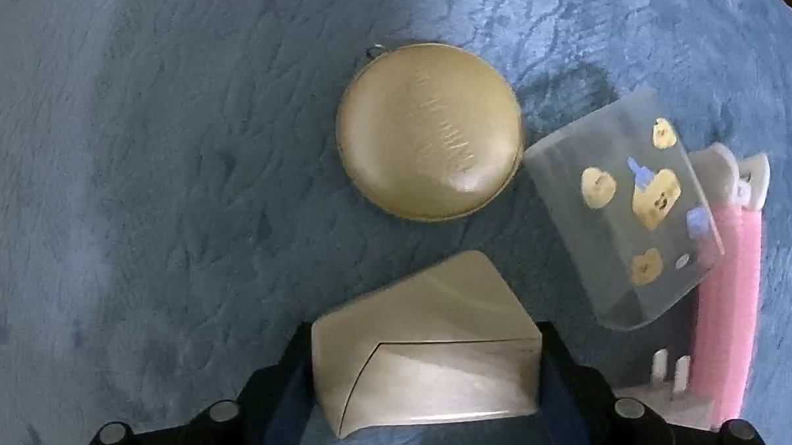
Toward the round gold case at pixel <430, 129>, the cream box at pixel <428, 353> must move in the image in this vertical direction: up.
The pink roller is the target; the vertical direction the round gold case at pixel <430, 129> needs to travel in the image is down.
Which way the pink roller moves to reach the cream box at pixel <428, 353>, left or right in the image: left.
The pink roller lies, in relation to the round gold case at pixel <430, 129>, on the right side of it in the image.
